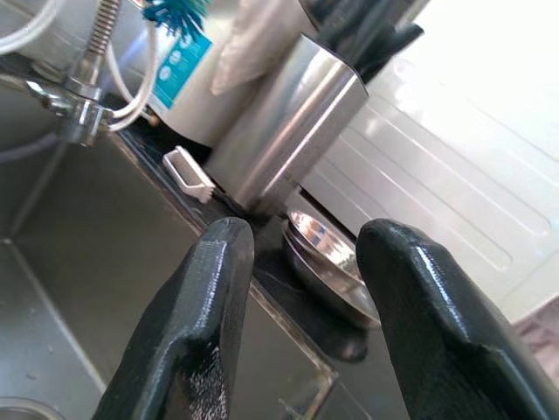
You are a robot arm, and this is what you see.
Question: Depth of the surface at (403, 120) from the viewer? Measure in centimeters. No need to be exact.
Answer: about 66 cm

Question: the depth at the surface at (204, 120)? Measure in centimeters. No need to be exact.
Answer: about 47 cm

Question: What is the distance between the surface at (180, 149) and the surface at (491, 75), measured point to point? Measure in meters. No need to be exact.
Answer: about 0.55 m

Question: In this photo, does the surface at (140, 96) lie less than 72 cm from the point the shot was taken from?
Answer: yep

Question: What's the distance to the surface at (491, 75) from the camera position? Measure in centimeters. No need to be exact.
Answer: about 60 cm

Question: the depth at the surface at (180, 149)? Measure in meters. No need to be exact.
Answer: about 0.42 m

